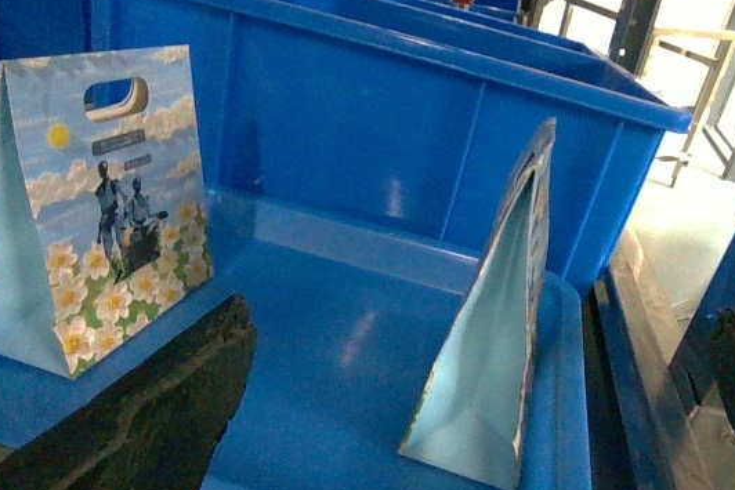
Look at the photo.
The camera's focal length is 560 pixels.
**Measured horizontally, which side edge of the photo is a longer distance from the flower gift bag at pixel (107,199): right or left?**
right

**If this photo were printed mirror-reversed across a two-page spread, which page would the flower gift bag at pixel (107,199) be on, left or right?**
right

